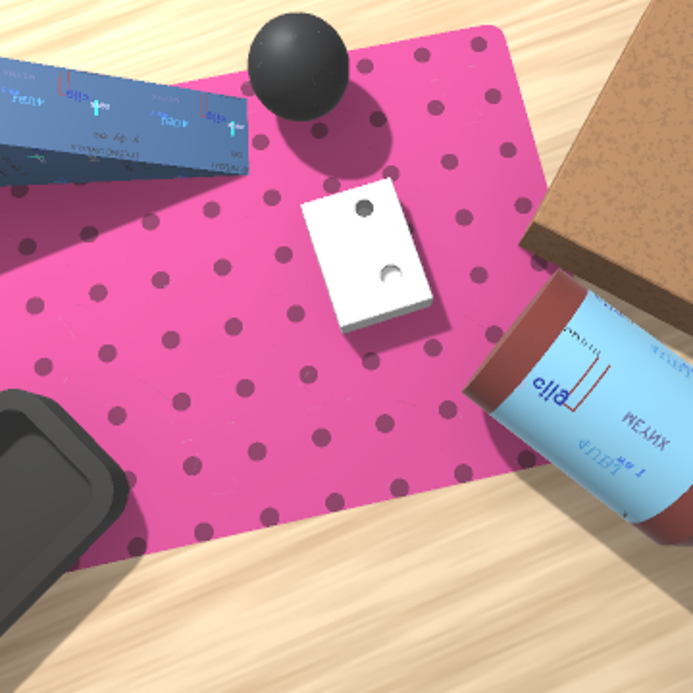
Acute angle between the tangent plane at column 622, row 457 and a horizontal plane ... 38°
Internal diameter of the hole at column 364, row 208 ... 0.9 cm
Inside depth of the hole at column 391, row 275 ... 0.3 cm
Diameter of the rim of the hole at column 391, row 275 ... 1.0 cm
